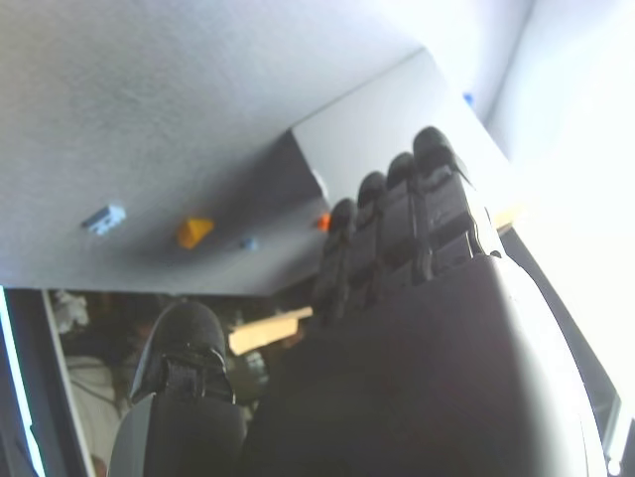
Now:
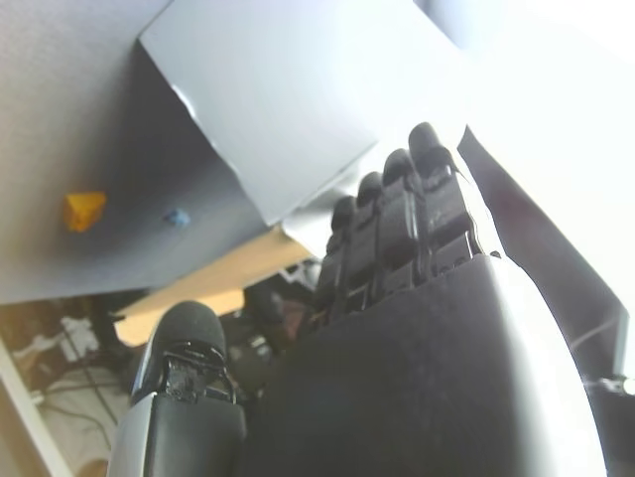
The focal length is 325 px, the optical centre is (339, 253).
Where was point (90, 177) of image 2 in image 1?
[210, 209]
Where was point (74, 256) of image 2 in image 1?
[166, 263]
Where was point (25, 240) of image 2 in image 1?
[142, 247]
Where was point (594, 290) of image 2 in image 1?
[597, 374]
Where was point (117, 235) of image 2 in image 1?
[203, 251]
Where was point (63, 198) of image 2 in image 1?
[184, 222]
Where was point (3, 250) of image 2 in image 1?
[124, 252]
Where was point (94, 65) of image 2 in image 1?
[255, 141]
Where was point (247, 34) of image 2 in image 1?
[376, 148]
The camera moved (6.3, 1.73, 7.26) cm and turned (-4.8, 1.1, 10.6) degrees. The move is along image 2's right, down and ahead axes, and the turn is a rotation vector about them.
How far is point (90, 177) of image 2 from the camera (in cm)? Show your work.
Same point in image 1: (210, 209)
Lens distortion: small
Without the rotation = (210, 209) rotated by (4.8, -1.1, -10.6) degrees = (193, 206)
Parallax in x = 193 - 90 = 103 px
Pixels from centre = 193 - 339 = -146 px
Depth = (focal length * move right - pixels from centre * move ahead) / parallax = (325 * 6.3 - (-146) * 7.26) / 103 = (2047.5 - (-1059.96)) / 103 = 3107.46 / 103 = 30.2 cm
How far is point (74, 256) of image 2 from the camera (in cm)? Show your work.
Same point in image 1: (166, 263)
Lens distortion: small
Without the rotation = (166, 263) rotated by (4.8, -1.1, -10.6) degrees = (161, 268)
Parallax in x = 161 - 74 = 87 px
Pixels from centre = 161 - 339 = -178 px
Depth = (focal length * move right - pixels from centre * move ahead) / parallax = (325 * 6.3 - (-178) * 7.26) / 87 = (2047.5 - (-1292.28)) / 87 = 3339.78 / 87 = 38.4 cm
